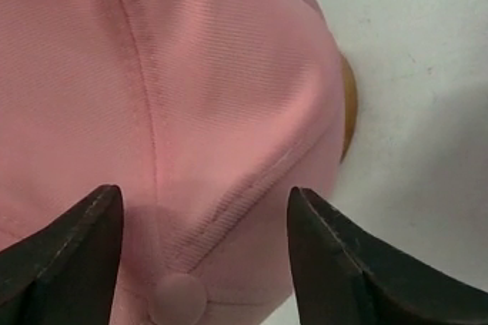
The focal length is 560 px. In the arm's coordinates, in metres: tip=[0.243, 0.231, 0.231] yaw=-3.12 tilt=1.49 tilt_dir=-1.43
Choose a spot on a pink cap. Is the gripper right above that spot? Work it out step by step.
Pink cap: pixel (39, 30)
Going straight down, the gripper lands at: (194, 191)
Gap right in the picture ≈ -0.009 m
Gap up in the picture ≈ 0.040 m
Picture right, in the arm's axes = (cos(yaw), sin(yaw)) = (cos(-3.12), sin(-3.12)) = (-1.000, -0.022)
Picture up, in the arm's axes = (-sin(yaw), cos(yaw)) = (0.022, -1.000)
Move = gap right · picture right + gap up · picture up = -0.009 · (-1.000, -0.022) + 0.040 · (0.022, -1.000) = (0.010, -0.040) m
Target = tip + move = (0.243, 0.231) + (0.010, -0.040) = (0.253, 0.191) m
Distance to move = √(0.010² + (-0.040)²) = 0.041 m
Lined up (within 0.02 m)? 0.041 ≥ 0.02, so no
